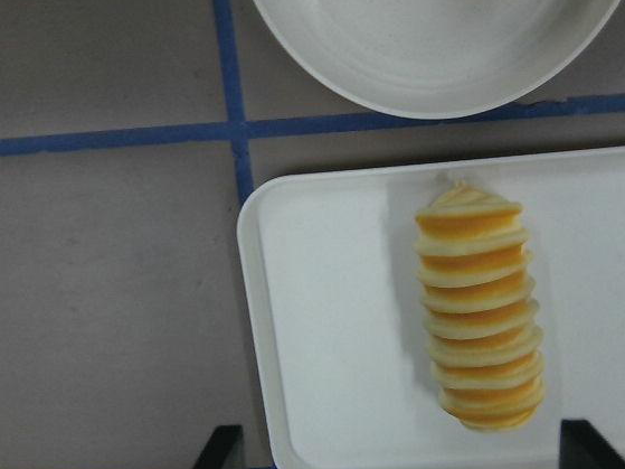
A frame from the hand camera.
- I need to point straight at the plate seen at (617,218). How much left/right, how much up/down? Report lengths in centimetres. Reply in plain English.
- Shift it 14.1 centimetres right and 5.7 centimetres up.
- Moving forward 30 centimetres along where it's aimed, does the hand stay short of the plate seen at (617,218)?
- Nope
